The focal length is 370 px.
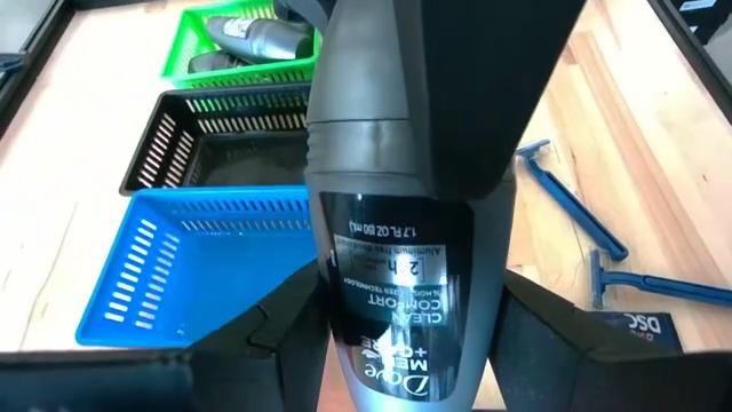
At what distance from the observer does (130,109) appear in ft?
1.314

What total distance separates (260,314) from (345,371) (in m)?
0.033

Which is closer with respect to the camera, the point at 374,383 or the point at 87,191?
the point at 374,383

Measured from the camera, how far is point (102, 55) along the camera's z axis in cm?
45.5

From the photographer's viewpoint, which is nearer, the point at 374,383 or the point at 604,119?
the point at 374,383

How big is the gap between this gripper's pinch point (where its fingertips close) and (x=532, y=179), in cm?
24.2

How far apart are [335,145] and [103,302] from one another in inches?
10.05

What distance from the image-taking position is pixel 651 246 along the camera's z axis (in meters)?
0.273

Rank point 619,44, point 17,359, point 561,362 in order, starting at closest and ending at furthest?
point 17,359
point 561,362
point 619,44

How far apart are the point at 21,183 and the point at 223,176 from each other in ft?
0.729

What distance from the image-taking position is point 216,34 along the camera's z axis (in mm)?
348

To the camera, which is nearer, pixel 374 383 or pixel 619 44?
pixel 374 383

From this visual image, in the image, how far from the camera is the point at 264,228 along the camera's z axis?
0.988ft

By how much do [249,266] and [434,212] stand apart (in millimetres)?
256

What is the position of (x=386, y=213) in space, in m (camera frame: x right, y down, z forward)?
(0.003, 0.001, 0.067)

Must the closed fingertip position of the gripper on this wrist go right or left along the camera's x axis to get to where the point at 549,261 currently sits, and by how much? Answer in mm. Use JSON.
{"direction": "right", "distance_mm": 124}

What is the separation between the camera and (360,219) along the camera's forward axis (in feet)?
0.228

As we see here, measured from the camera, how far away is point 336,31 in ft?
0.230

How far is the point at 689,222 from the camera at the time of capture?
10.98 inches

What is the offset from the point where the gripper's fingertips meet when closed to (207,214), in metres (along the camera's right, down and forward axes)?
(-0.138, -0.015, 0.182)

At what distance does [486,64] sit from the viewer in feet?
0.153

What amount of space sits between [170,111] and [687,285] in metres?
0.433

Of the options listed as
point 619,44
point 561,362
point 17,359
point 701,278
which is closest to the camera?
point 17,359

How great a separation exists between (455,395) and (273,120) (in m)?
0.312

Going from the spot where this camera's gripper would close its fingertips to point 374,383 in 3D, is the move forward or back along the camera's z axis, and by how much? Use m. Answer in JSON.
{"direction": "back", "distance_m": 0.026}

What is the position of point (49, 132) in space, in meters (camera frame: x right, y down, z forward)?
(-0.351, -0.085, 0.403)

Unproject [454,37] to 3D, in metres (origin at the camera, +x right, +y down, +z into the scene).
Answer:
(0.010, -0.021, 0.045)
